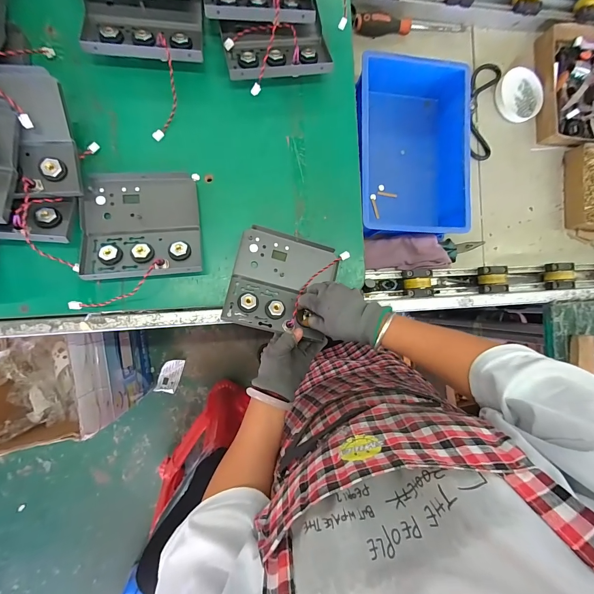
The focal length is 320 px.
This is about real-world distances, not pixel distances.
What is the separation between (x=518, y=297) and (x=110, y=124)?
2.386 ft

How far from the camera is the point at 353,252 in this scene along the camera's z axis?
20.56 inches

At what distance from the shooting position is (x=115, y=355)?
3.019 feet

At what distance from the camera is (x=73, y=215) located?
1.432 ft

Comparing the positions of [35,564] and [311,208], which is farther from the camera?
[35,564]

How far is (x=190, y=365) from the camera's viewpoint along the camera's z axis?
1.210 meters

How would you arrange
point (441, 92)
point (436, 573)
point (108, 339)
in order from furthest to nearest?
point (108, 339), point (441, 92), point (436, 573)

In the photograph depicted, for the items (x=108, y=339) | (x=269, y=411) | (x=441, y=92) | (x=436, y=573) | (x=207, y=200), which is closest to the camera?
(x=436, y=573)

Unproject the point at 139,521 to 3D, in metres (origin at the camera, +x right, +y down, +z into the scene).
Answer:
(-0.577, 0.827, 1.164)

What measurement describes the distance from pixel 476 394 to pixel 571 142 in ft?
2.117

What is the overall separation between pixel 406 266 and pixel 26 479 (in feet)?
4.678

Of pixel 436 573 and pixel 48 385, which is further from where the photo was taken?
pixel 48 385

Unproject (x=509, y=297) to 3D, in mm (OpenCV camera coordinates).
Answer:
(388, 2, 572)

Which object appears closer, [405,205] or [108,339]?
[405,205]

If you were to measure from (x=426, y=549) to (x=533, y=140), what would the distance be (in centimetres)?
80.1

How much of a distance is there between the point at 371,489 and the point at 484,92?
30.62 inches

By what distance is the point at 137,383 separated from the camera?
1.048 metres

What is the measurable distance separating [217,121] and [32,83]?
227 mm

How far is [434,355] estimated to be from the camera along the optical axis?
371 mm

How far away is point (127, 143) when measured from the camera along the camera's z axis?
0.475 m

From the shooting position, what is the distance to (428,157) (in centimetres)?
64.2

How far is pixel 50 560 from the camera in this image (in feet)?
3.699

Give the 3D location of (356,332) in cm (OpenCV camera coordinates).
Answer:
(7.7, 4.6, 41.0)
